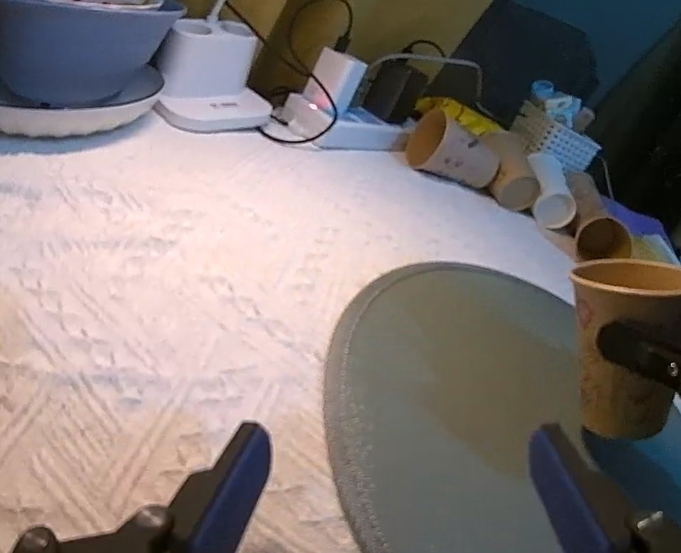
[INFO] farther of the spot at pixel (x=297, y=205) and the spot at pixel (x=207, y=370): the spot at pixel (x=297, y=205)
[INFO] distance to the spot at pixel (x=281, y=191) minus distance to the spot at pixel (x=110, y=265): 12.0 cm
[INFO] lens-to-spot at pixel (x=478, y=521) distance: 15.2 cm
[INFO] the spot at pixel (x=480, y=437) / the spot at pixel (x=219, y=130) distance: 30.5 cm
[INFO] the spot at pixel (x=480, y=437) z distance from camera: 19.0 cm
